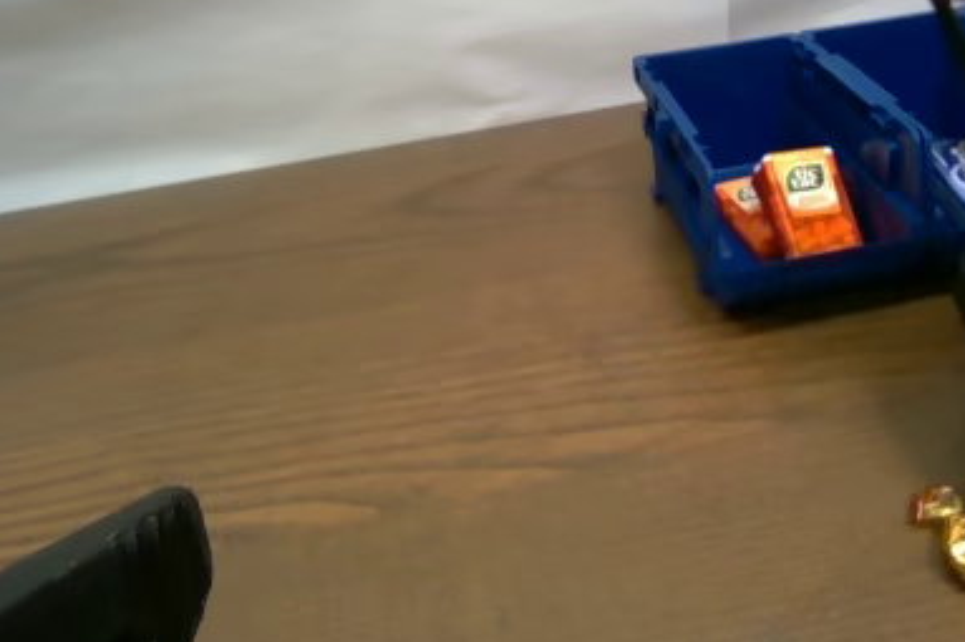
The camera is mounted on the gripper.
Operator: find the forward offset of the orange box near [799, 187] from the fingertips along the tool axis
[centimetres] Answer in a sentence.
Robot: The along-axis distance from the fingertips to the orange box near [799, 187] works out to 30.1 cm.
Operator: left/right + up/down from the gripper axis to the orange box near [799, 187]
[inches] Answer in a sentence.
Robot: To center the orange box near [799, 187] on the tool axis, the gripper moves 3.3 in to the right and 3.1 in down.
